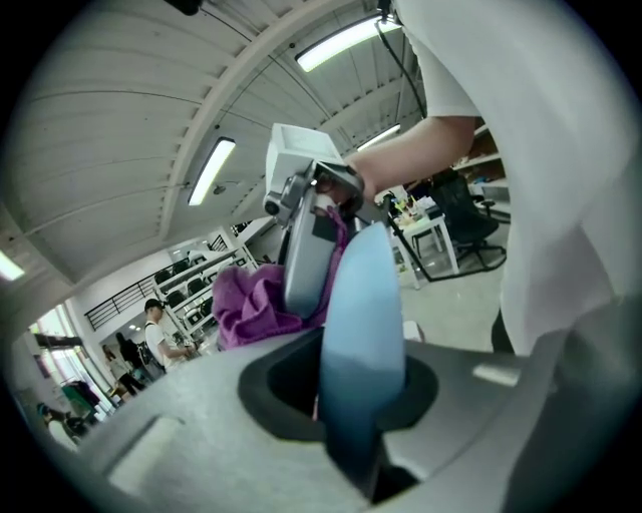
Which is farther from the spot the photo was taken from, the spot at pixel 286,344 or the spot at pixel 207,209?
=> the spot at pixel 207,209
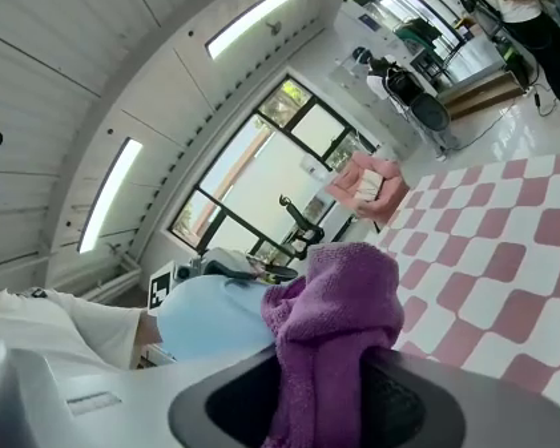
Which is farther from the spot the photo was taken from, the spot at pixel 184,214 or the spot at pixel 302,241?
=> the spot at pixel 184,214
